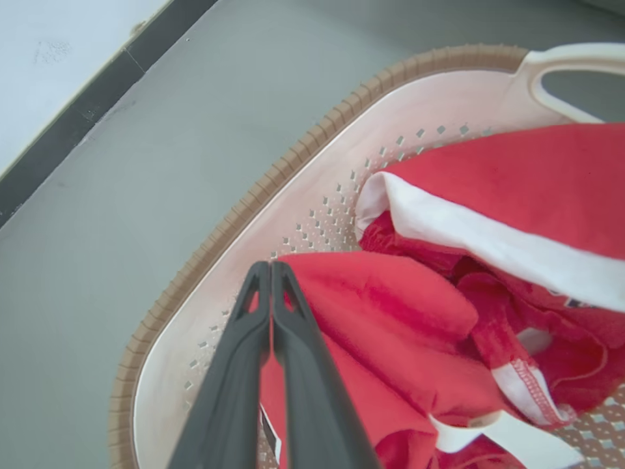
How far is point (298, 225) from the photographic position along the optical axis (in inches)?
8.44

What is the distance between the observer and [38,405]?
1.064ft

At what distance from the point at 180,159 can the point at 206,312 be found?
290mm

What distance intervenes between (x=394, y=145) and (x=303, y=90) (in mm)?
240

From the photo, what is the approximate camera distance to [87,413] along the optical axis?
1.023 ft

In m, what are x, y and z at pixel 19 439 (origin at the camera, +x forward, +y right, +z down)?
(0.312, -0.346, 0.244)

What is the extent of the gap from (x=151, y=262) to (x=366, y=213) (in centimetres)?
27.0

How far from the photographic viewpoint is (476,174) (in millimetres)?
187

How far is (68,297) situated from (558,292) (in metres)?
0.482

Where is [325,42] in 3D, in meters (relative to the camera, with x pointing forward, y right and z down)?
(0.430, 0.017, -0.256)

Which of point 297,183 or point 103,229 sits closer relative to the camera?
point 297,183

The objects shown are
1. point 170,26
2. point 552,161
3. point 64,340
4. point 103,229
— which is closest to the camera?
point 552,161

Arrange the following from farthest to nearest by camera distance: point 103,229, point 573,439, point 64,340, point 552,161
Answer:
point 103,229, point 64,340, point 573,439, point 552,161

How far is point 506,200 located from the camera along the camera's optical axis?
0.171 meters

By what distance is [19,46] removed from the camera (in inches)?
13.74

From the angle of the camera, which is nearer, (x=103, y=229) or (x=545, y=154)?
(x=545, y=154)

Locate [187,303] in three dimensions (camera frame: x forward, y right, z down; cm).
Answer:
(17.1, -7.1, 3.9)

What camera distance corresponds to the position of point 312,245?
241 millimetres

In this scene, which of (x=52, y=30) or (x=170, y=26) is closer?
(x=52, y=30)

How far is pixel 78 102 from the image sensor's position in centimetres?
43.5

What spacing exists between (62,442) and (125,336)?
0.452ft

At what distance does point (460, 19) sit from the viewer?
15.74 inches

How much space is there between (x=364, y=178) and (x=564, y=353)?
0.163 metres
